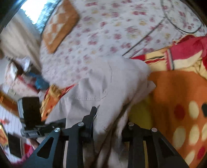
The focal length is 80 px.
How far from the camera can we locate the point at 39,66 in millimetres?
774

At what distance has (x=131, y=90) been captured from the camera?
0.11 metres

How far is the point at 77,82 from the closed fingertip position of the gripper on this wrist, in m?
0.44

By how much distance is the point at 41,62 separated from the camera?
630 millimetres

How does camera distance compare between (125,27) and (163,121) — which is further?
(125,27)

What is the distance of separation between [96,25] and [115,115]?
0.38 metres

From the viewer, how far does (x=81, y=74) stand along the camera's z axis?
457mm

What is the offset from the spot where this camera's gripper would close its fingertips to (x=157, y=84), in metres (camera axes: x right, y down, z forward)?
(0.134, -0.046, 0.041)

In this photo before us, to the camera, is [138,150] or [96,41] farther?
[96,41]

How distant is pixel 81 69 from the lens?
0.43 m

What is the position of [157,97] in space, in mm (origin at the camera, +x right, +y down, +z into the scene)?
(121, 20, 153)

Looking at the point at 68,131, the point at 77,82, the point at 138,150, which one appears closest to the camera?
the point at 138,150

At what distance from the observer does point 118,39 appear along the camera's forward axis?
266 millimetres

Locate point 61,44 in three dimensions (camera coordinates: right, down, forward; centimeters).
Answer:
(-28.5, -28.9, 40.2)

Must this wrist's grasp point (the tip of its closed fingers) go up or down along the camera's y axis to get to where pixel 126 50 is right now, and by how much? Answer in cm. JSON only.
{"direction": "up", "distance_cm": 18.2}

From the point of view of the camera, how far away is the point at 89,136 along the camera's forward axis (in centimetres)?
7.0

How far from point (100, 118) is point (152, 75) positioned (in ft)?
0.62

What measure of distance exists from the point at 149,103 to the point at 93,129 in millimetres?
139

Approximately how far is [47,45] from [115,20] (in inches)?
21.40

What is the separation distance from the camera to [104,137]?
0.08m

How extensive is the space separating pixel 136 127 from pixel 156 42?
0.958ft

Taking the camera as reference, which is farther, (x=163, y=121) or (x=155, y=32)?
(x=155, y=32)

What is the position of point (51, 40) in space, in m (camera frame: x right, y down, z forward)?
(-0.385, -0.344, 0.388)

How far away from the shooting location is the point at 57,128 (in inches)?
2.79

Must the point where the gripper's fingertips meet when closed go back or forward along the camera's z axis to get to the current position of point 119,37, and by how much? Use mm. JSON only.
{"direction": "forward", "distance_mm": 130}

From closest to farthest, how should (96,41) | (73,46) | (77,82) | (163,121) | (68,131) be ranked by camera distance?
(68,131) < (163,121) < (96,41) < (73,46) < (77,82)

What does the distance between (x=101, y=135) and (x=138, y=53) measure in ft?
0.97
